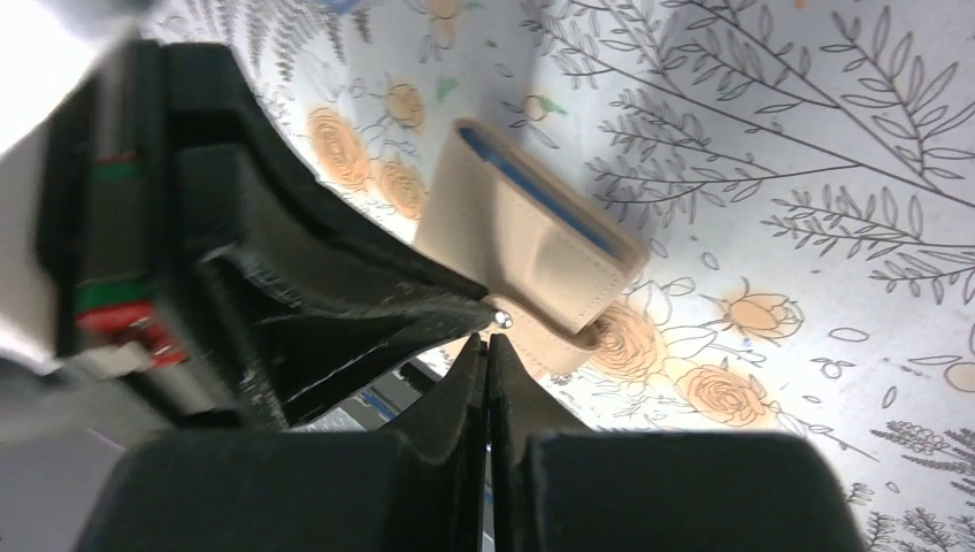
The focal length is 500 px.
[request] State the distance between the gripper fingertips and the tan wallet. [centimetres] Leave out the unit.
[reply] 4.0
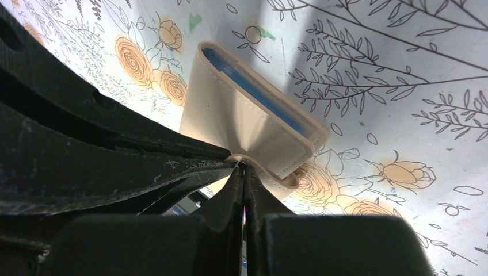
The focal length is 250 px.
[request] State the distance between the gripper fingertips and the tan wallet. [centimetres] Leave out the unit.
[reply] 3.8
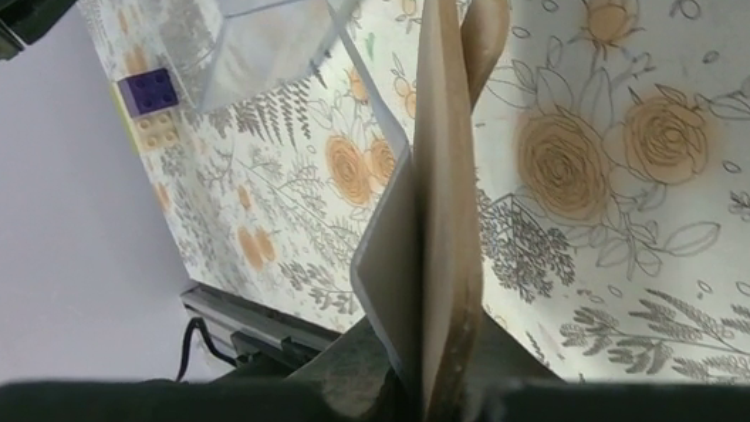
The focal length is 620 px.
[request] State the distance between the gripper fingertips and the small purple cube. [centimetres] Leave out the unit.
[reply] 42.8
